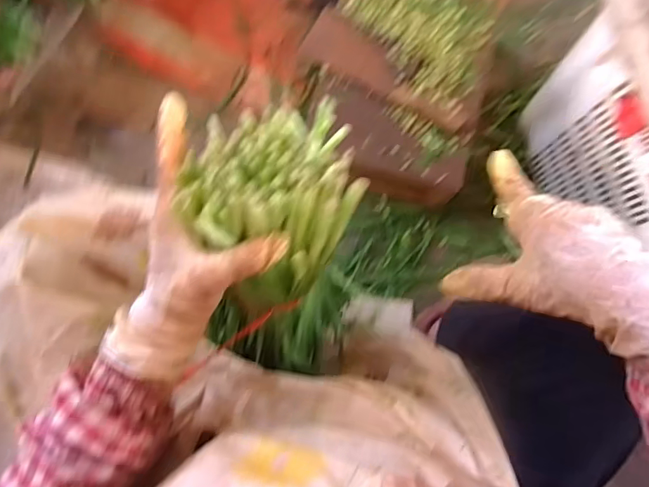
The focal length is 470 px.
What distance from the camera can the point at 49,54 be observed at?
0.92m

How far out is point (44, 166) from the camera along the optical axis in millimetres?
866

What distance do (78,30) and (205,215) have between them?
2.821 feet

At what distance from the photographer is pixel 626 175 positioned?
2.067ft

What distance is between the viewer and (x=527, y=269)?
0.31 metres

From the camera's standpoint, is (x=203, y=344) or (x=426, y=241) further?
(x=426, y=241)

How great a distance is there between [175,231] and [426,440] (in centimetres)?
27.4

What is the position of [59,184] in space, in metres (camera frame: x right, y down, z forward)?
(-0.476, -0.107, 0.847)

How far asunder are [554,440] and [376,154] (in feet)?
1.50

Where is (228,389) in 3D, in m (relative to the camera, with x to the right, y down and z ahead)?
(-0.089, 0.135, 0.437)

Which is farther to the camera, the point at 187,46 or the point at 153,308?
the point at 187,46

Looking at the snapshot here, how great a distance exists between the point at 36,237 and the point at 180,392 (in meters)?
0.19

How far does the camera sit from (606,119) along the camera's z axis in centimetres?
64.1

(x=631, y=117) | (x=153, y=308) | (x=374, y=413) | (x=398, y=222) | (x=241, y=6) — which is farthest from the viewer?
(x=241, y=6)

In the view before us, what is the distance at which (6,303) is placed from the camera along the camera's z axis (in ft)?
1.25

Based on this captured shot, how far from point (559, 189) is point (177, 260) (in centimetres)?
68.5

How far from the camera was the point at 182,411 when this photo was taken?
1.368 ft

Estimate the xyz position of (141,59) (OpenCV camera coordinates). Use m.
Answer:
(-0.352, -0.354, 0.905)

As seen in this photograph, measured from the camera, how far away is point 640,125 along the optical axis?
0.56m

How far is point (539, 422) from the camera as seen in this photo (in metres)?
0.47

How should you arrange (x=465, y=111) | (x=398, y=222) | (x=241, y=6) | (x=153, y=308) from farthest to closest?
(x=241, y=6) > (x=398, y=222) > (x=465, y=111) > (x=153, y=308)

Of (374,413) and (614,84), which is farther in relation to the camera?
(614,84)

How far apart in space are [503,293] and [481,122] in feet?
2.19
